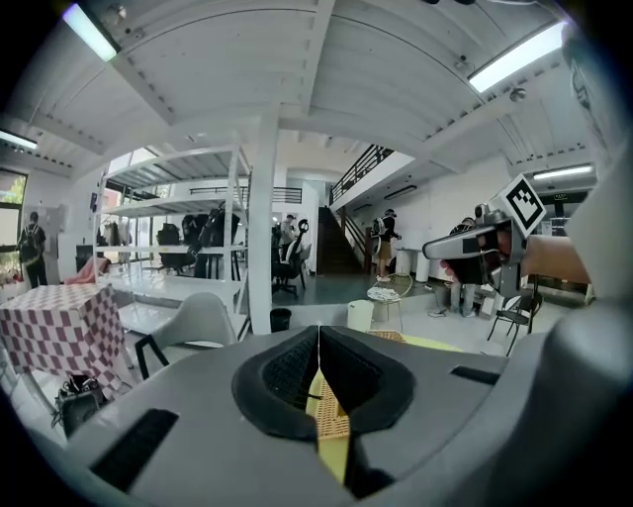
Could you estimate how far the point at (226, 261) is from the camera?
[A] 103 cm [B] 161 cm [C] 253 cm
A

Could you estimate how far the point at (227, 201) is from the camera?
[A] 36 cm [B] 100 cm [C] 71 cm [D] 51 cm
B

Could you estimate how far the point at (419, 213) is from the camera?
[A] 334 cm [B] 532 cm
A

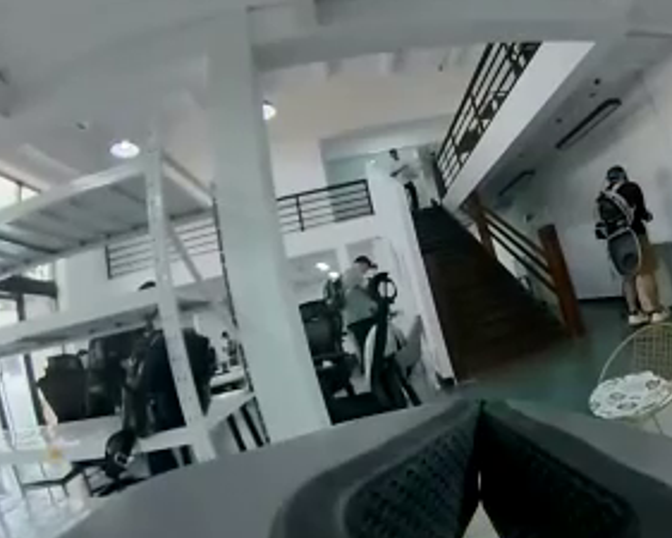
Could you estimate how far the point at (570, 378) is from the camera?
[A] 399 cm [B] 217 cm [C] 734 cm
B

Could you estimate how far the point at (221, 51) is from the camera?
[A] 650 cm [B] 172 cm [C] 334 cm [D] 1262 cm
B

Could you estimate how far the point at (240, 125) is from the camera?
[A] 47 cm [B] 109 cm [C] 166 cm [D] 72 cm
C

